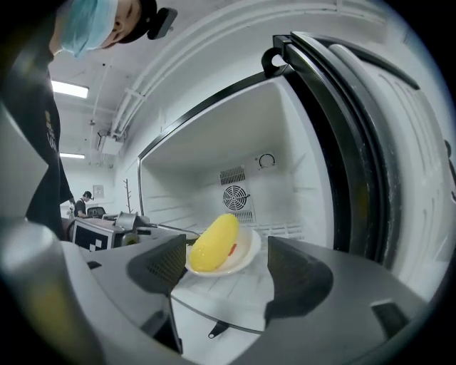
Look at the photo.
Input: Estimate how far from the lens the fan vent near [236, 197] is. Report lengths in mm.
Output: 339 millimeters
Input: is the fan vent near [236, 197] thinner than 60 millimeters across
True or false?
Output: False
